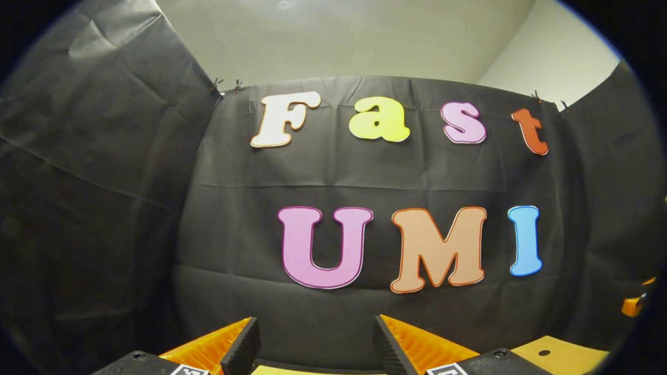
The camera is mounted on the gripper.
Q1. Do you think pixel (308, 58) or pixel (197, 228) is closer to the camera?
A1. Looks like pixel (197, 228).

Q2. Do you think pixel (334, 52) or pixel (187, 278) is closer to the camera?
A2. Looks like pixel (187, 278).

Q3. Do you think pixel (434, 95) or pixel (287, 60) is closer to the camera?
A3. Looks like pixel (434, 95).

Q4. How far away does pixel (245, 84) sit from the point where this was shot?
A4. The camera is 107.0cm from pixel (245, 84).

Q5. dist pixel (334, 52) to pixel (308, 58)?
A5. About 25.4cm apart.

